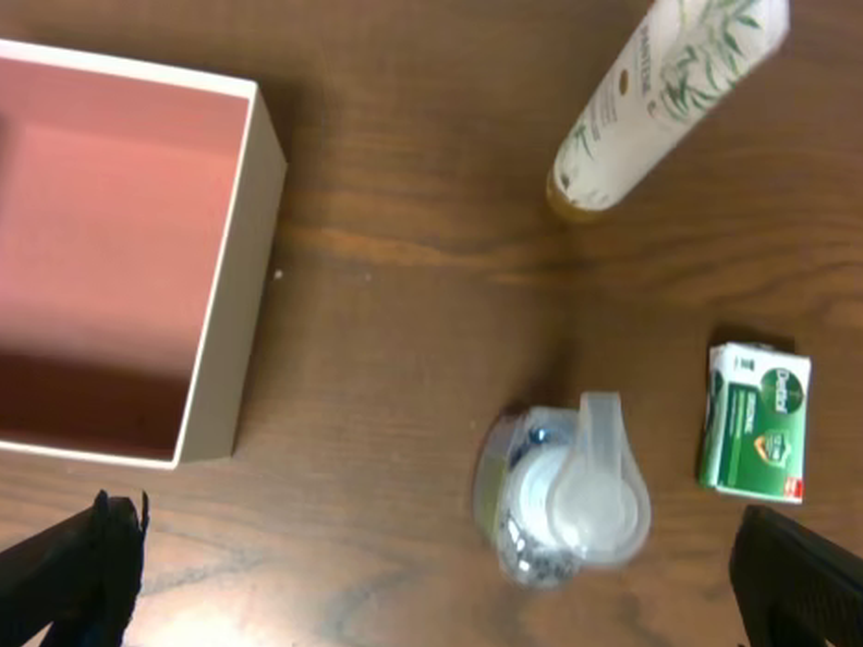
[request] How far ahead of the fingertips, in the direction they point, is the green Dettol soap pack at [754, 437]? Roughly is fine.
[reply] Around 217 mm
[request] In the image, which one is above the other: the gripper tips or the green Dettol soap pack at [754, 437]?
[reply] The green Dettol soap pack at [754, 437]
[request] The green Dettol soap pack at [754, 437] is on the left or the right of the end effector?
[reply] Right
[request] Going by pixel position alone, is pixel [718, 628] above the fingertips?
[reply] No
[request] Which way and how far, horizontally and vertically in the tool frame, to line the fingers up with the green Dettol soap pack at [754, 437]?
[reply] 183 mm right, then 128 mm down
